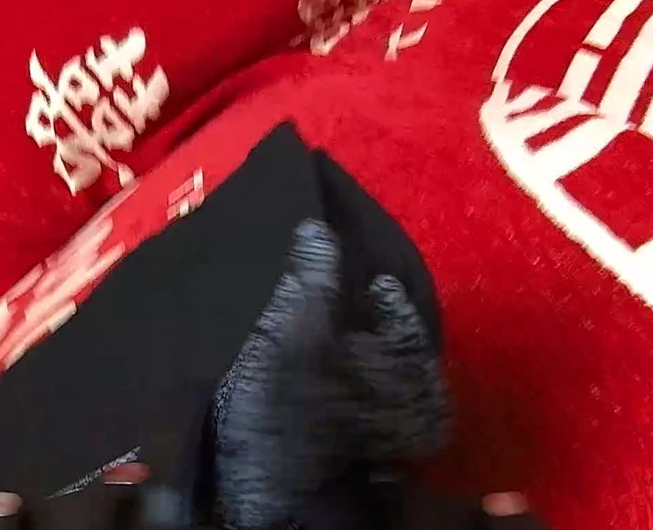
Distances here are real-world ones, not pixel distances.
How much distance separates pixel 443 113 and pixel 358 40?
8.82 inches

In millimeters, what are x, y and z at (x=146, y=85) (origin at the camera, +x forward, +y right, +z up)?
(405, -190, 202)

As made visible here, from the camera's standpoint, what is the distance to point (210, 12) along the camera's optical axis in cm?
39.6

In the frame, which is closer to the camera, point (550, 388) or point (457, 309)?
point (550, 388)

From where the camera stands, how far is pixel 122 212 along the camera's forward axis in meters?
0.398

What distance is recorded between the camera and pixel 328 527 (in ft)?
0.228

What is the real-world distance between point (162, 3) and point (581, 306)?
18.94 inches

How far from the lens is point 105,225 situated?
0.400 meters

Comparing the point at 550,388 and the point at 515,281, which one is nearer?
the point at 550,388

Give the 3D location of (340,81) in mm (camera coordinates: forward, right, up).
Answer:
(351, 18, 162)

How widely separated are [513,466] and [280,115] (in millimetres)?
322

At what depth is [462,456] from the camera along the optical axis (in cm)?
12.0

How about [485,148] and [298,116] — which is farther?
[298,116]

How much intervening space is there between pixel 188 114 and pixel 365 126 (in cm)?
26.0

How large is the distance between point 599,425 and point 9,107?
1.918 ft

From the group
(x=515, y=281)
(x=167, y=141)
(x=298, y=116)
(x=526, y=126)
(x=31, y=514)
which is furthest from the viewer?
(x=167, y=141)

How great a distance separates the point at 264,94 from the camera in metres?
0.419

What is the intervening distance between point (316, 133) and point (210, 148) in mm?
130

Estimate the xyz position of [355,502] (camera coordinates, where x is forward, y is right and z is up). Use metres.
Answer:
(0.073, 0.007, -0.045)

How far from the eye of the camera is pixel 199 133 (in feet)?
1.428

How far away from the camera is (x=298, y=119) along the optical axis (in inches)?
12.83

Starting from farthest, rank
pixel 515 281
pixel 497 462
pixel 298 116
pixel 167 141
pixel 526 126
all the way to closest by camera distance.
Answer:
pixel 167 141 → pixel 298 116 → pixel 526 126 → pixel 515 281 → pixel 497 462

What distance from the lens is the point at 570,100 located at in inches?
7.39
